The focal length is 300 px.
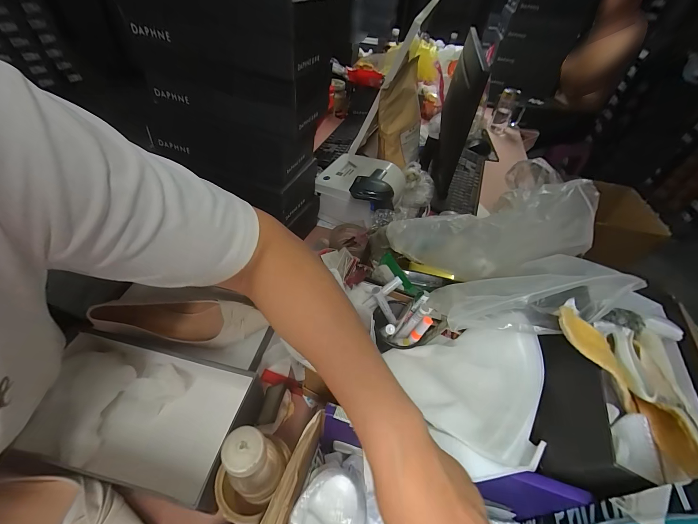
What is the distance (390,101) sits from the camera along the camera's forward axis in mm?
772

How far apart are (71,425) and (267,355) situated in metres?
0.255

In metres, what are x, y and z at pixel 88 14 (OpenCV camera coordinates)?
(-0.406, -0.385, 0.469)

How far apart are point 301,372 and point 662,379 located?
1.593 ft

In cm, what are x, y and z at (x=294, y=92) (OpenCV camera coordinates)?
(-8.8, -27.2, 48.3)

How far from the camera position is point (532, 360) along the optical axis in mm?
404

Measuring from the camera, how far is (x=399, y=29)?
5.951ft

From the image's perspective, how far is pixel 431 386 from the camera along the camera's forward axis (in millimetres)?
384

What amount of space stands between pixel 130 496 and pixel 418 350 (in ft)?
1.411

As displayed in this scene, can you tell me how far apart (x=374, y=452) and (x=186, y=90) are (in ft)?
1.983

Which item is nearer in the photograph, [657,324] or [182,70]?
[657,324]

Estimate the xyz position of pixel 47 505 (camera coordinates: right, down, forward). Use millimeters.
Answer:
(-362, 292, 361)

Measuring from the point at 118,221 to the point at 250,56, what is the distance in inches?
14.64

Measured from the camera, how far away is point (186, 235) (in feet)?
0.706

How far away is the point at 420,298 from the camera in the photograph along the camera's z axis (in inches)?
17.88

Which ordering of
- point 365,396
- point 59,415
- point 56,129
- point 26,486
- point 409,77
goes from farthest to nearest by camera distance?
point 409,77
point 59,415
point 26,486
point 365,396
point 56,129

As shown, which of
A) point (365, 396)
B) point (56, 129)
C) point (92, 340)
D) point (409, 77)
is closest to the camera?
point (56, 129)

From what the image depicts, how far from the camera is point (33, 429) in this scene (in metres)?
0.392

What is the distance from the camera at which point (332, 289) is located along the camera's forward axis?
0.275 metres

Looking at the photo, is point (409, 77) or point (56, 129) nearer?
point (56, 129)

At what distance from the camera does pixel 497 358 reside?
43.3 centimetres

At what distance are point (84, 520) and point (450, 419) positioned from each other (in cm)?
42.6
